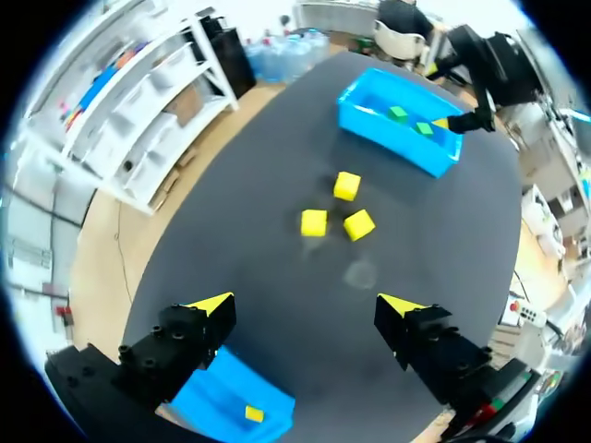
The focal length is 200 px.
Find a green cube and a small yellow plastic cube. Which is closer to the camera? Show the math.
Green cube: pixel (397, 113), depth ≈ 30.3 cm
Small yellow plastic cube: pixel (312, 217), depth ≈ 27.1 cm
Compare the depths: 27.1 < 30.3
Closer: small yellow plastic cube
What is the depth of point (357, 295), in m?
0.263
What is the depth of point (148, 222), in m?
1.185
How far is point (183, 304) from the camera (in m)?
0.283
